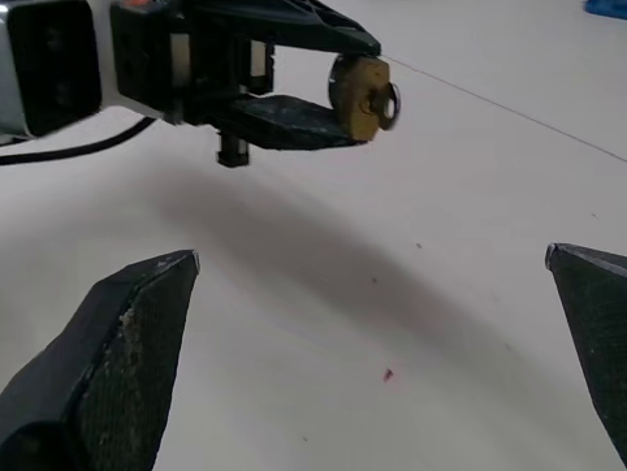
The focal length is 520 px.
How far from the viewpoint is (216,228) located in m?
0.312

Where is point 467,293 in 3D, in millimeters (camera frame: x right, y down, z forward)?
(77, 29, 255)

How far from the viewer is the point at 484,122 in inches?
14.26

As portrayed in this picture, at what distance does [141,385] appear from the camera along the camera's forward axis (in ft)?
0.245

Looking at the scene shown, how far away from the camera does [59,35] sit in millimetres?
162

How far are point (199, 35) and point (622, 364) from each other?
0.165m

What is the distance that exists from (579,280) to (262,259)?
21.3 centimetres

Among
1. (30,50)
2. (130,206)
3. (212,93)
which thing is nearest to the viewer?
(30,50)

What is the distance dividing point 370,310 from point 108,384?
19.9cm

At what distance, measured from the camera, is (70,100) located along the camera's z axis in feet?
0.564

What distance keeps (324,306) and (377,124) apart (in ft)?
0.395

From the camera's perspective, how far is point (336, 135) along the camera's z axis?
16.8 centimetres

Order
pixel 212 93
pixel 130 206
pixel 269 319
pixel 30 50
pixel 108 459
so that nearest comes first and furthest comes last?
1. pixel 108 459
2. pixel 30 50
3. pixel 212 93
4. pixel 269 319
5. pixel 130 206

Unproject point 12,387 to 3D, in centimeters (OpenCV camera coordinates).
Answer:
(-3.6, 1.8, 6.2)

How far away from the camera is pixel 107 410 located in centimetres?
6.5

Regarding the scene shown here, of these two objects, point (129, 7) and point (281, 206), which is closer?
point (129, 7)

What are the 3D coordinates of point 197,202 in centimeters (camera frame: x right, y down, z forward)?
(-7.5, -2.2, 33.2)

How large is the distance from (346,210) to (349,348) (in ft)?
0.316

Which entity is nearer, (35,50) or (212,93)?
(35,50)

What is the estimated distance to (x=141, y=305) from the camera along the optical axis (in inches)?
2.97

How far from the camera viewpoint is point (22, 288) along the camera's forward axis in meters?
0.301

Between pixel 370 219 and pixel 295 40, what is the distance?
151 mm
